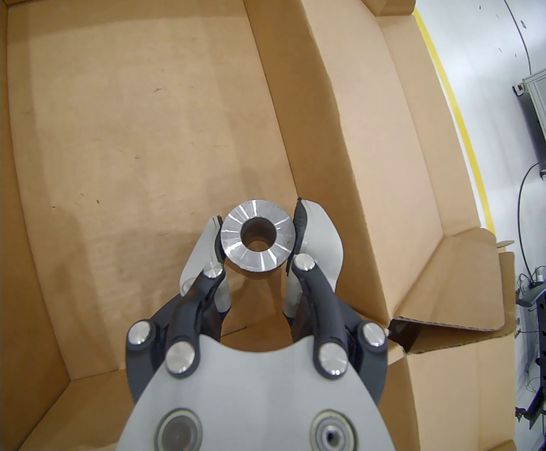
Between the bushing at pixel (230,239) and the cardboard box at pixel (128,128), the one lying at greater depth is the cardboard box.
